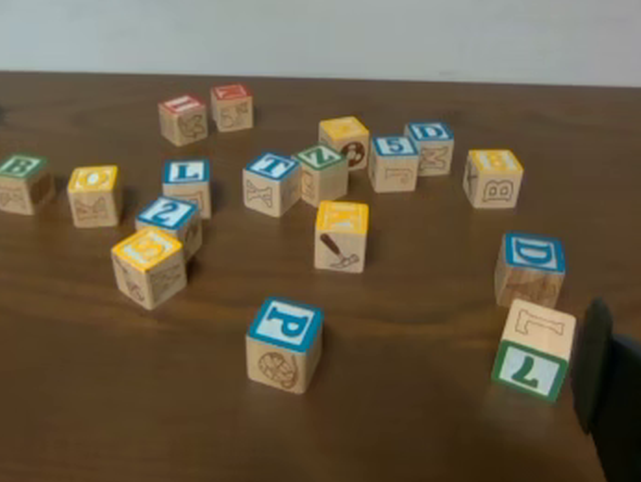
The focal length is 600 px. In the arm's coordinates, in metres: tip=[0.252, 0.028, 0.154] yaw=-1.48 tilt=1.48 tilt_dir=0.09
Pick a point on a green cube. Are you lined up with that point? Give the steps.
Green cube: pixel (532, 355)
Going straight down, the gripper lands: below the picture
Error right in the picture ≈ 0.116 m
Error up in the picture ≈ 0.135 m
Picture right, in the arm's axes = (cos(yaw), sin(yaw)) = (cos(-1.48), sin(-1.48)) = (0.091, -0.996)
Picture up, in the arm's axes = (-sin(yaw), cos(yaw)) = (0.996, 0.091)
Move = error right × picture right + error up × picture up = 0.116 × (0.091, -0.996) + 0.135 × (0.996, 0.091) = (0.145, -0.103) m
New position = tip + move = (0.252, 0.028) + (0.145, -0.103) = (0.397, -0.075) m
Length of the move = √(0.145² + (-0.103)²) = 0.178 m
Lined up (within 0.02 m)? 0.178 ≥ 0.02, so no
